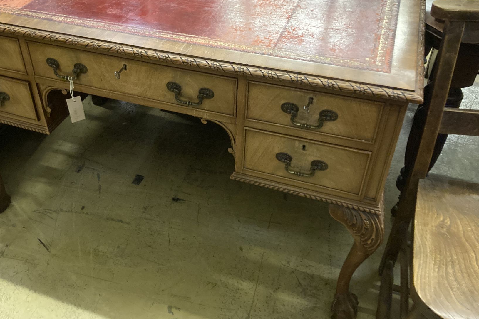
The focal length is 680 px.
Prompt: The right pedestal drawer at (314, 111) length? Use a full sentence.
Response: Tip to tip, the right pedestal drawer at (314, 111) measures about 0.29 m.

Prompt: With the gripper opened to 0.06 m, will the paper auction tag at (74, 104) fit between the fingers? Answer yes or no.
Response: Yes.

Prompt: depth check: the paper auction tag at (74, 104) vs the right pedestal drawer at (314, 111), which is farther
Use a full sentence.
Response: From the camera's viewpoint, the farther of the paper auction tag at (74, 104) and the right pedestal drawer at (314, 111) is the paper auction tag.

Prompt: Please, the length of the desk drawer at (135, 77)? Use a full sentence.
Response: In real life, the desk drawer at (135, 77) is about 0.50 m long.

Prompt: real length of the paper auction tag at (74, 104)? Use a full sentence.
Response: The maximum extent of the paper auction tag at (74, 104) is roughly 0.12 m.

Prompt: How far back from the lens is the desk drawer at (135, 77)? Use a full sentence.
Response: The photo places the desk drawer at (135, 77) at a depth of 1.62 m.

